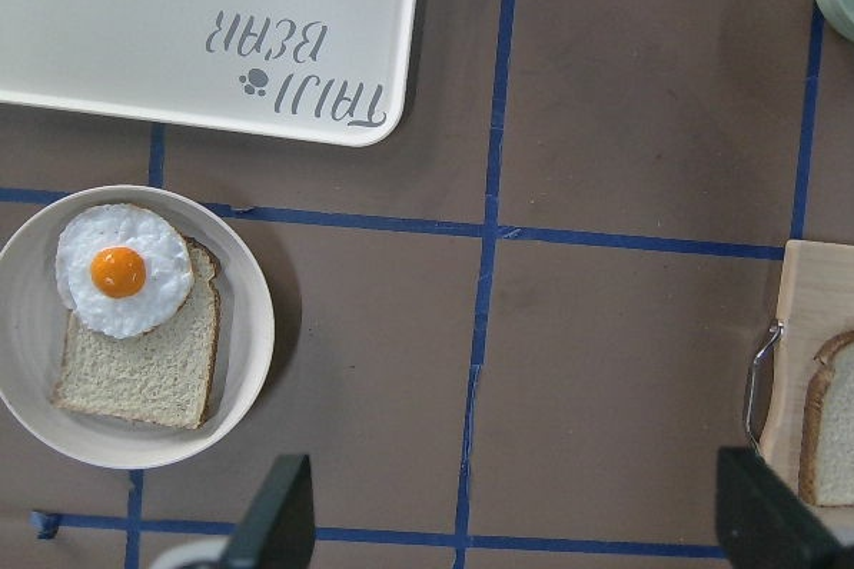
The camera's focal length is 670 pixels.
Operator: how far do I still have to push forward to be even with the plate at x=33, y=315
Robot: 303 mm.
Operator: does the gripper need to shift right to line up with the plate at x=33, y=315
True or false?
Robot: False.
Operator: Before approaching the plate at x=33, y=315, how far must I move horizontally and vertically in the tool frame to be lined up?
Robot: Left: 314 mm, down: 39 mm.
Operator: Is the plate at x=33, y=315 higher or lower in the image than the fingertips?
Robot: Higher.
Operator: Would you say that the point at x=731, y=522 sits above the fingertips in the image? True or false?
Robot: False.
